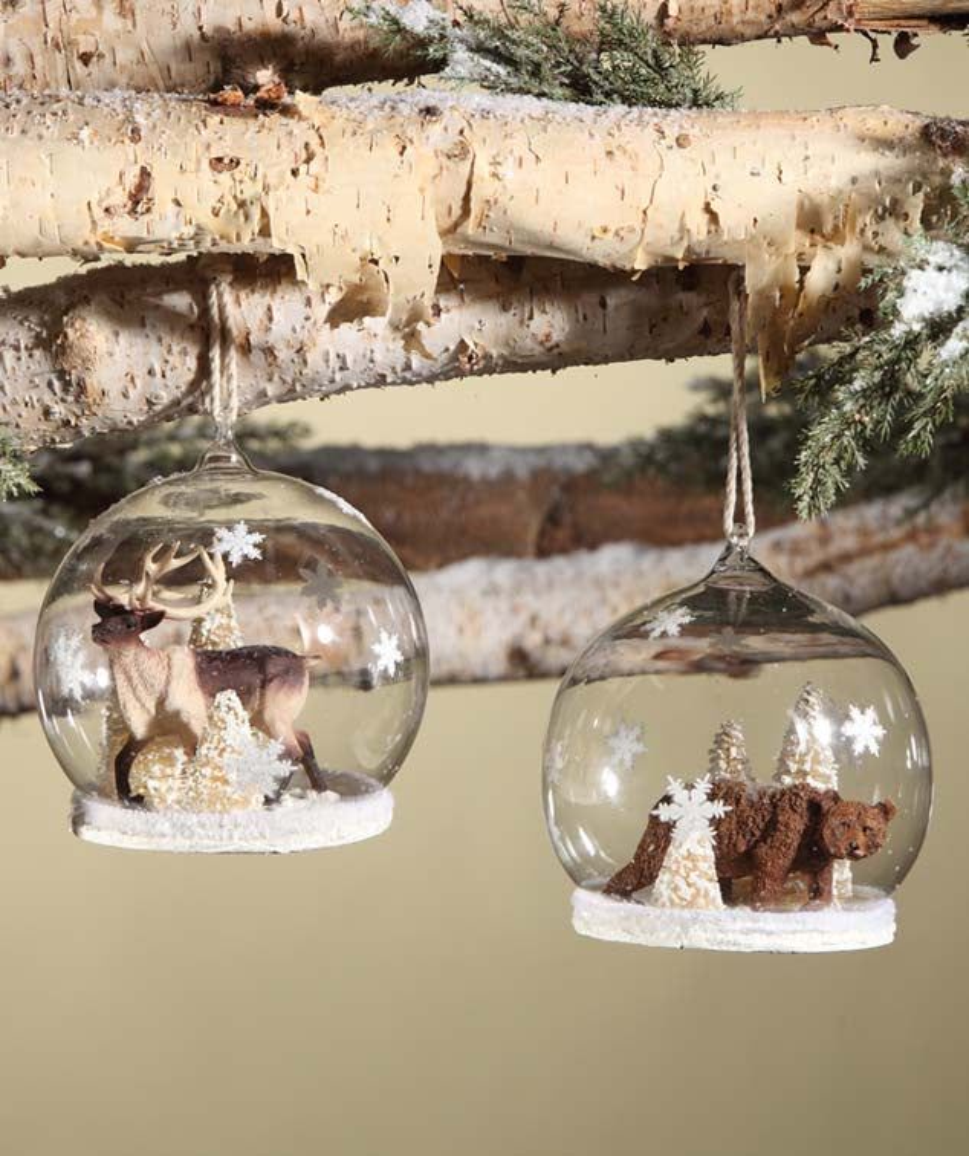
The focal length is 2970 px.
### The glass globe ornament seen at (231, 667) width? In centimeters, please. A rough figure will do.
Roughly 10 cm.

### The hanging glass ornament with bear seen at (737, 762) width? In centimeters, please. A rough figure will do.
Roughly 10 cm.

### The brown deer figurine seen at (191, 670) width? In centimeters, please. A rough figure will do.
Roughly 6 cm.

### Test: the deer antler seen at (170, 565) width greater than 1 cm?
Yep.

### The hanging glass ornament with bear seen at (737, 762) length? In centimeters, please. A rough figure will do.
Roughly 17 cm.

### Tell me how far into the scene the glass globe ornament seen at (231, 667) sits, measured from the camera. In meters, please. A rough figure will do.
Roughly 0.76 m.

